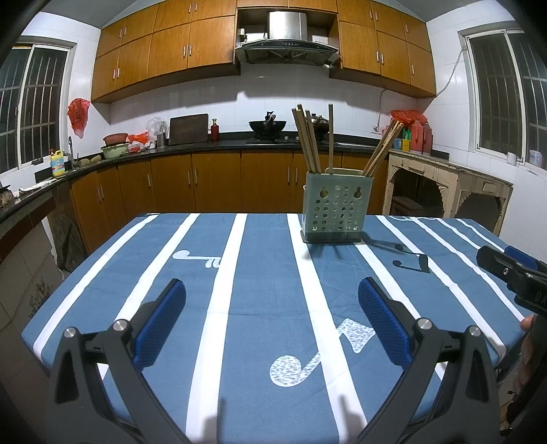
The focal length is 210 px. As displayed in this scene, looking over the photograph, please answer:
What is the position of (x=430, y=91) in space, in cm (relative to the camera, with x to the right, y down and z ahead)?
(161.1, -134.0, 136.0)

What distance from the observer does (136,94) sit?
1.648m

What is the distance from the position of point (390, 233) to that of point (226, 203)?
133.2cm

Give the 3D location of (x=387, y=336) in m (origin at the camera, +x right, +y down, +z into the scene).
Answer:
(0.049, 0.049, 0.071)

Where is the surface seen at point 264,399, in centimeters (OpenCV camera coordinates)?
(-0.8, 16.4, 14.2)

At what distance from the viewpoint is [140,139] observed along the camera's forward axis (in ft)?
5.752

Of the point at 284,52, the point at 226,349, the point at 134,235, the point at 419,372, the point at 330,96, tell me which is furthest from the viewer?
the point at 330,96

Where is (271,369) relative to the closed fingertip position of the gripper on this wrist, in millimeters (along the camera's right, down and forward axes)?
(-1, 114, 45)

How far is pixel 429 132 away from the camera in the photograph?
154.3 cm

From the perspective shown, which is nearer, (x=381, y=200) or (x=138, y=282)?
(x=138, y=282)

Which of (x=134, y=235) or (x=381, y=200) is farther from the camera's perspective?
(x=381, y=200)

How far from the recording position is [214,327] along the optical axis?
22.3 cm

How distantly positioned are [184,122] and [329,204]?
1.968 meters

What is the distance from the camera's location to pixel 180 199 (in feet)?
5.186

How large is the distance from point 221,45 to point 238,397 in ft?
6.619

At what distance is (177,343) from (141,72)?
2.175 meters

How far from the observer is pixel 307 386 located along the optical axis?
156 mm

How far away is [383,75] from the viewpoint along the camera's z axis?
4.413ft

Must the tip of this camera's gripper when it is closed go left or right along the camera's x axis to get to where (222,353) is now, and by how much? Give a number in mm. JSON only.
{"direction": "left", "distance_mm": 55}

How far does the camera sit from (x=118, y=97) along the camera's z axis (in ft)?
5.048

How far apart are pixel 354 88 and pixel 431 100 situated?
0.903m

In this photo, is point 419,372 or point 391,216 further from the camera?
point 391,216

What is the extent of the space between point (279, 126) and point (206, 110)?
0.824 m

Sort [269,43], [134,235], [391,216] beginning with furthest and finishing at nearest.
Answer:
[269,43], [391,216], [134,235]

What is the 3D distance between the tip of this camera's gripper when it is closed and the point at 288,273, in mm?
206

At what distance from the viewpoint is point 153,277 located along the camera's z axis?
298 millimetres

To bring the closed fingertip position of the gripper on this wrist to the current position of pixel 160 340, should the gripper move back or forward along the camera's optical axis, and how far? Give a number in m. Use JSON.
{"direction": "back", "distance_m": 0.056}
